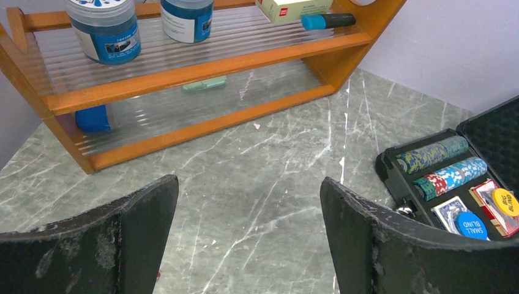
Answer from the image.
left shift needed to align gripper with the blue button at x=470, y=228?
No
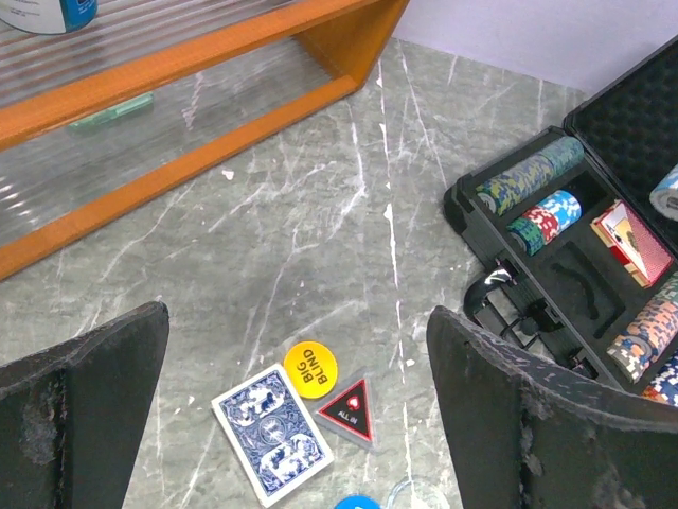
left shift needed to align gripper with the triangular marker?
No
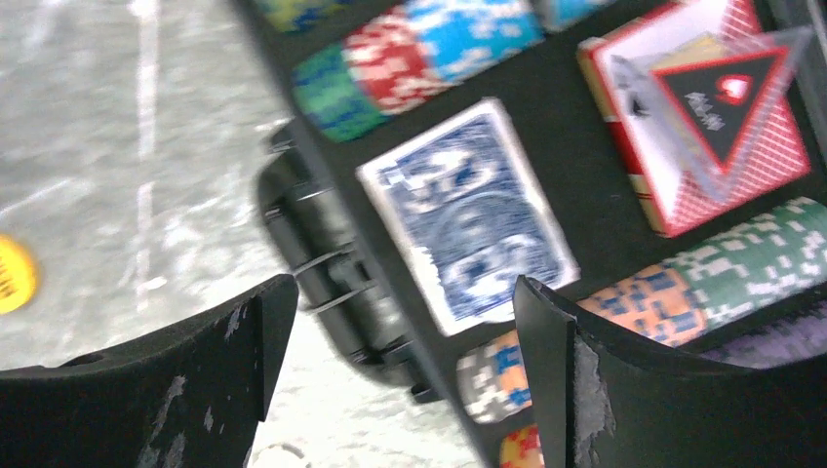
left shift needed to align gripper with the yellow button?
Yes
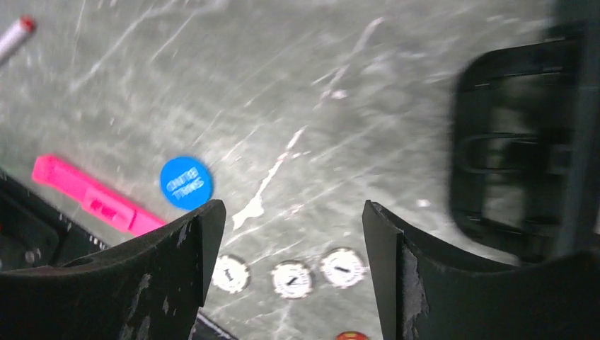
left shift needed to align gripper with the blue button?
Yes
